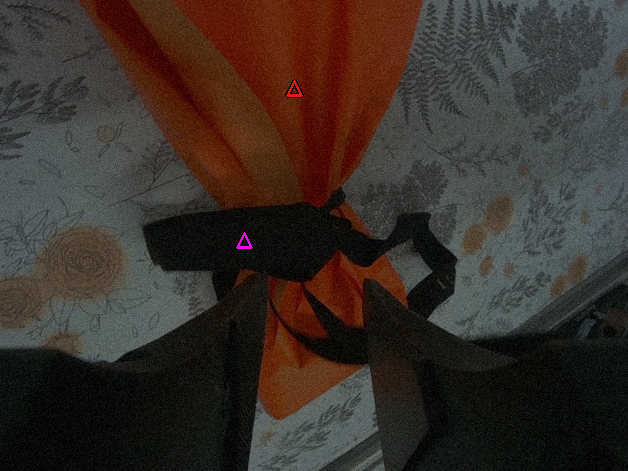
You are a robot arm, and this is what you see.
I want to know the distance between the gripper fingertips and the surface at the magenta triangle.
7.5 centimetres
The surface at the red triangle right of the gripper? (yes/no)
no
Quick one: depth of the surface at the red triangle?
21.4 centimetres
